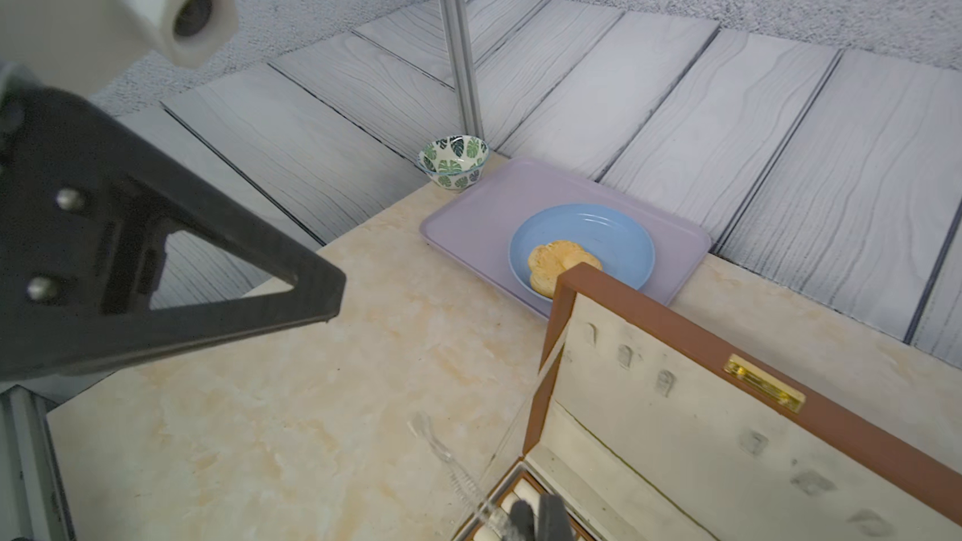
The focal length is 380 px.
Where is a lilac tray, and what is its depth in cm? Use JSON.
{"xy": [472, 229], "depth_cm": 58.2}
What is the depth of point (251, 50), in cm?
47.2
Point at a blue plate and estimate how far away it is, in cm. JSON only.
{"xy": [600, 229], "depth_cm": 55.8}
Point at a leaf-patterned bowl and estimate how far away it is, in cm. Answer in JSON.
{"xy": [452, 158], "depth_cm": 69.6}
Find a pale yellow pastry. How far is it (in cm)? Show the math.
Location: (555, 257)
Edge pixels: (530, 279), (584, 250)
Span in the image = √((584 − 530)² + (279 − 250)²) = 61 px
Actual span ≈ 7.9 cm
Depth = focal length × actual span / span in the image = 380 × 7.9 / 61 = 49.2 cm
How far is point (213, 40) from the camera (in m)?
0.13
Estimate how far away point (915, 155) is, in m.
0.38
